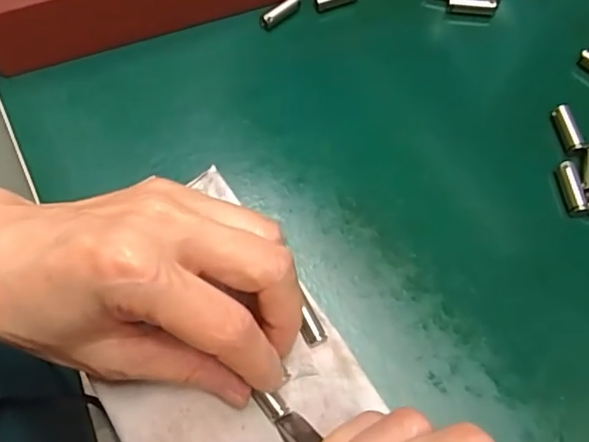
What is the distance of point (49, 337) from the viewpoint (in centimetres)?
17.1

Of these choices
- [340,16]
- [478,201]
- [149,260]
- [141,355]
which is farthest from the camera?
[478,201]

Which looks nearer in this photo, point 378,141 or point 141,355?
point 141,355

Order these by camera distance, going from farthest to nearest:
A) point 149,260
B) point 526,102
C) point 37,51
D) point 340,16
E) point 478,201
point 478,201, point 526,102, point 340,16, point 37,51, point 149,260

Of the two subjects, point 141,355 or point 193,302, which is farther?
point 141,355

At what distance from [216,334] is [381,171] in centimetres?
55.4

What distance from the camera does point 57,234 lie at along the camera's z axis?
6.69 inches

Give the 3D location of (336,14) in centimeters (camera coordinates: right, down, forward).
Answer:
(2.4, -11.7, 30.3)

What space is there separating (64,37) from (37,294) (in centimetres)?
15.8

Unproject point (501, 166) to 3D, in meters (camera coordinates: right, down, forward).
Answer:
(0.245, -0.064, 0.633)

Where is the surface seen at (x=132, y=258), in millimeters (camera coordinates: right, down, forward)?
(-46, 11, 152)

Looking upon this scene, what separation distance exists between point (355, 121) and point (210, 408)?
1.692ft

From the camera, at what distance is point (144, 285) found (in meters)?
0.154

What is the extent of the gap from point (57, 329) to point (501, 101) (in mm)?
559

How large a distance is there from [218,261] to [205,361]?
1.62 inches

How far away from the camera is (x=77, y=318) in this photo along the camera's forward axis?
0.163 metres

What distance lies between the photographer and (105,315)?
0.164m

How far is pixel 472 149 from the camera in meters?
0.644

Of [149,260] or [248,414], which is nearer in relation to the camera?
[149,260]

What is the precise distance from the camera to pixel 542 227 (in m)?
0.623

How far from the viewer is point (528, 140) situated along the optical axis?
605mm

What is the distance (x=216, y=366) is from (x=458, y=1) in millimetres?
229

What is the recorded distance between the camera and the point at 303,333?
0.679 ft
